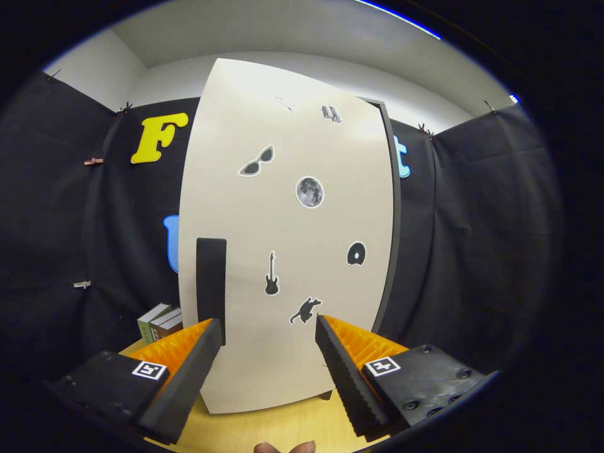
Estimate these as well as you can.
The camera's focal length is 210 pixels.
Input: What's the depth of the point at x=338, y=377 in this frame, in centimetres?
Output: 8.5 cm
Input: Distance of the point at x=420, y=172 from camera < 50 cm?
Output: no
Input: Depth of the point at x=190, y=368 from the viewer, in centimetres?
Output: 7.0 cm
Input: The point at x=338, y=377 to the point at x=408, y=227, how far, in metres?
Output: 1.123 m
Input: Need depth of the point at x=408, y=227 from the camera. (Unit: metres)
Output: 1.048 m
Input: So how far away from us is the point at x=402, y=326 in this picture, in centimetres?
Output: 102.8 cm
